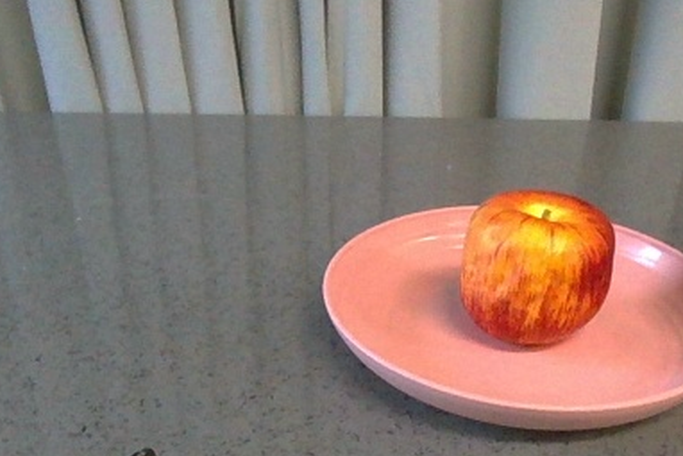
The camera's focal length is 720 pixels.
camera-to-apple near <537, 269> distance: 299 millimeters.
grip width for the apple near <537, 269>: 66 millimeters.
the plate near <639, 362> distance to camera: 327 millimeters.
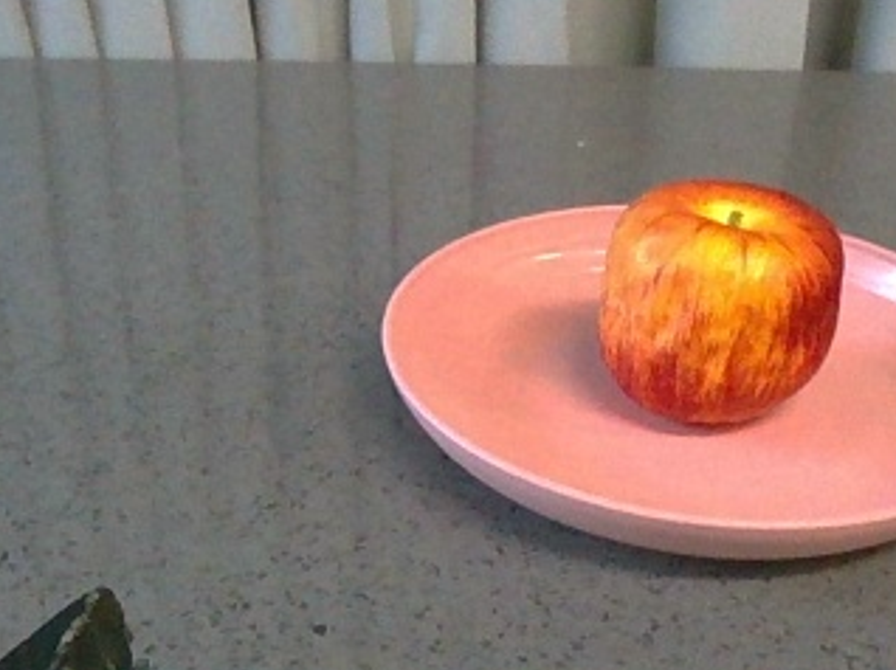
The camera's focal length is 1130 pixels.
camera-to-apple near <722, 299> distance: 297 millimeters.
